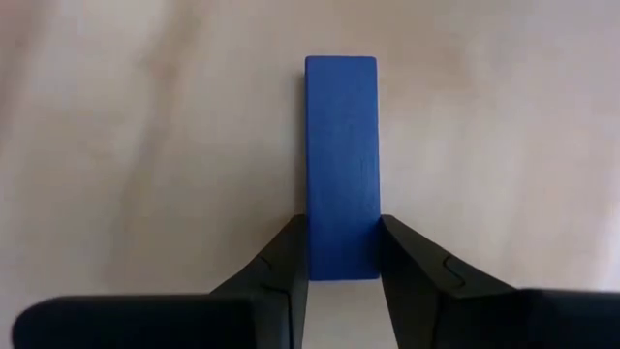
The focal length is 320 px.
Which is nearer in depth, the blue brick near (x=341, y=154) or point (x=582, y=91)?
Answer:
blue brick near (x=341, y=154)
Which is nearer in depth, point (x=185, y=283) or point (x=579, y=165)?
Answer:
point (x=185, y=283)
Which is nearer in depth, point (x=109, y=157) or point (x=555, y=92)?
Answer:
point (x=109, y=157)
